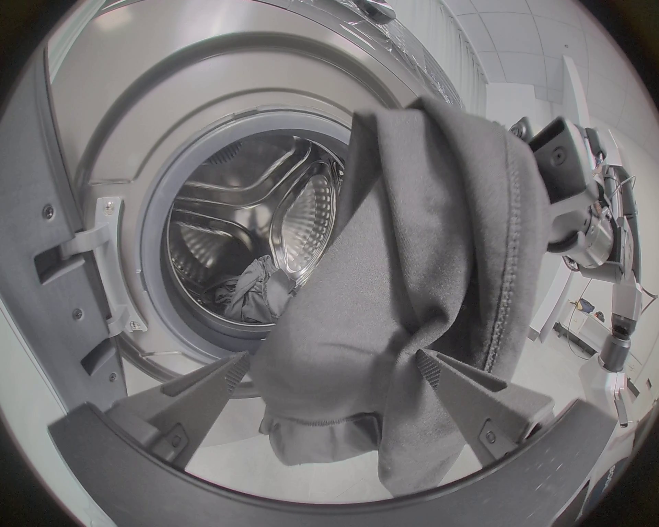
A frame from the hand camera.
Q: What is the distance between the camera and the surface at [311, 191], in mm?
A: 494 mm
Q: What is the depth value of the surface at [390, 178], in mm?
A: 77 mm
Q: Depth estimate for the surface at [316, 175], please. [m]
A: 0.477 m
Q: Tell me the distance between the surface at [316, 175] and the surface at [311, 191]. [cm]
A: 4.9 cm
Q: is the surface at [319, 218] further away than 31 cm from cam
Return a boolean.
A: true
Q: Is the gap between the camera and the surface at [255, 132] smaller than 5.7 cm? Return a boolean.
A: false
